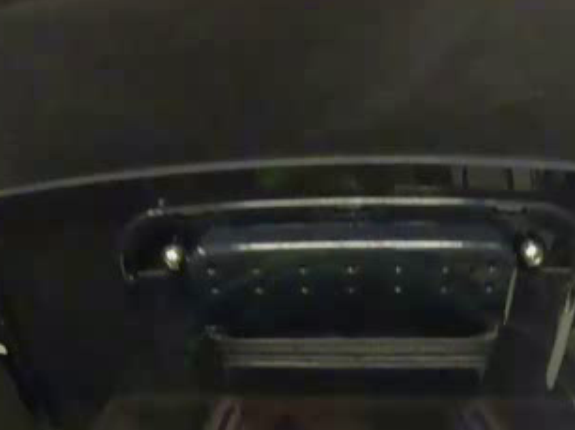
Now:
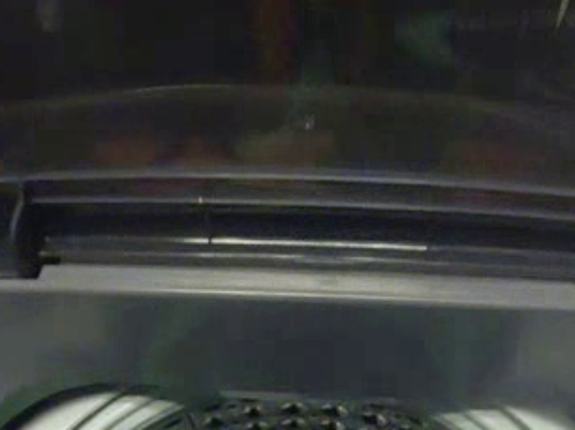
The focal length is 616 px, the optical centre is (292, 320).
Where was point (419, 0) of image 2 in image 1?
[402, 383]
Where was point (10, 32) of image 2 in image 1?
[177, 385]
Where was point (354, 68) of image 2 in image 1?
[369, 415]
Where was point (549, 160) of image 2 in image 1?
out of view
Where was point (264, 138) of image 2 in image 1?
out of view
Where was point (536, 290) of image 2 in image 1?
out of view
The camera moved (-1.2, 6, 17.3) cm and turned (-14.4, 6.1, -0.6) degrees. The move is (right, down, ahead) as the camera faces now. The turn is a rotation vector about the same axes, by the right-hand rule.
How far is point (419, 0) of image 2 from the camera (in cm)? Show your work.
Match in image 1: (402, 383)
Lens distortion: too large to triangulate
Depth by eye ≈ 14.8 cm
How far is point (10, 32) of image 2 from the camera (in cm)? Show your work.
Match in image 1: (177, 385)
Lens distortion: too large to triangulate
Depth by eye ≈ 15.9 cm
